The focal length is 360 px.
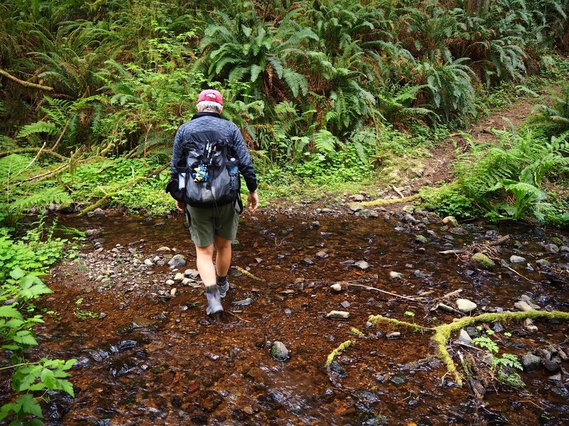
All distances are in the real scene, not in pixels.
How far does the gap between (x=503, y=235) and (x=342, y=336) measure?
155 inches

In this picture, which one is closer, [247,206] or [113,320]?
[113,320]

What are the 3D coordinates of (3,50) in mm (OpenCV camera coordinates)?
(-7269, -4218, 9242)

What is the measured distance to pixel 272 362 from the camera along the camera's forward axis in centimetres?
313

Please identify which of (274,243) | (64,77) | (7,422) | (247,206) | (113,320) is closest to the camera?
(7,422)

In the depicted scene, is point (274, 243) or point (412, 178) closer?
point (274, 243)

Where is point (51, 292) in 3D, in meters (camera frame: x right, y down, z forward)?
(-1.48, 0.50, 2.28)

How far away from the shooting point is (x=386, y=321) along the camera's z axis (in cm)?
365

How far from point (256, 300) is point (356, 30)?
915 cm

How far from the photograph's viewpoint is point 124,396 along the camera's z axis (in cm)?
269

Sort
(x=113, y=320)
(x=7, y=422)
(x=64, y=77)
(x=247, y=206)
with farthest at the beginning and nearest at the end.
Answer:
(x=64, y=77)
(x=247, y=206)
(x=113, y=320)
(x=7, y=422)

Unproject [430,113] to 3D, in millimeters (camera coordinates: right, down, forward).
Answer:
(4090, -2796, 10008)

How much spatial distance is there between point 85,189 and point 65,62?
3.96 metres

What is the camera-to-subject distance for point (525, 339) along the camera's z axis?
340 centimetres

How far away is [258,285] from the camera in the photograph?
4457 millimetres

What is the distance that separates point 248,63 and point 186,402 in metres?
7.73

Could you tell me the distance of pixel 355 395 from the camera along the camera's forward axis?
2779mm

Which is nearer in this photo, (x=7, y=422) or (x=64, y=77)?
(x=7, y=422)

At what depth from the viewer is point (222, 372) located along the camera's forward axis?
2.99 metres

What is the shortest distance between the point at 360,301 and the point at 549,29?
1578 centimetres

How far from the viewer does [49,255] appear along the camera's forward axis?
481 centimetres

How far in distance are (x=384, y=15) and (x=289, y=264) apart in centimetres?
978

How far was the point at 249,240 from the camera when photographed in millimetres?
5730
